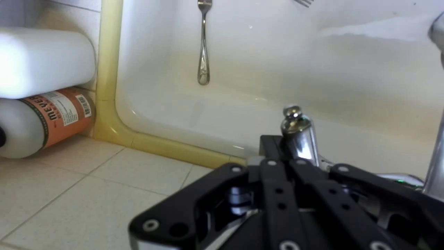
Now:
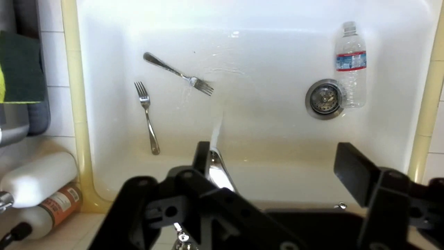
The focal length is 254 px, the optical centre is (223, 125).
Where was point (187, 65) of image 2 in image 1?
out of view
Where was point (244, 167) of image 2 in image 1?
[323, 127]
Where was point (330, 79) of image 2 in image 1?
out of view
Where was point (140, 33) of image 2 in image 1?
out of view
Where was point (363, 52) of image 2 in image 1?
out of view
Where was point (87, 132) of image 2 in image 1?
[120, 10]
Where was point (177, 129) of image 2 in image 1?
[240, 54]
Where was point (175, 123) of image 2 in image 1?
[240, 44]
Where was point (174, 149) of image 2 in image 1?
[228, 83]
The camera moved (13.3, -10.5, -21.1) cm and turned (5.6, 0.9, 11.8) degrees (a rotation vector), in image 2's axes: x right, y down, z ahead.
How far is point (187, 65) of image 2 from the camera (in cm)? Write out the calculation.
Same point in image 1: out of view, so can't triangulate
Estimated depth ~ 68.1 cm
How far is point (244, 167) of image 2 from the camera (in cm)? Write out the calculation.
Same point in image 1: (323, 127)
Lens distortion: small
Corrected for the turn = (323, 127) rotated by (-5.6, -0.9, -11.8) degrees = (319, 132)
Parallax in x = 319 - 244 = 75 px
Pixels from centre = 319 - 223 = 96 px
Depth = (focal length * move right - pixels from centre * move ahead) / parallax = (254 * 13.3 - 96 * (-21.1)) / 75 = (3378.2 - (-2025.6)) / 75 = 5403.8 / 75 = 72.1 cm
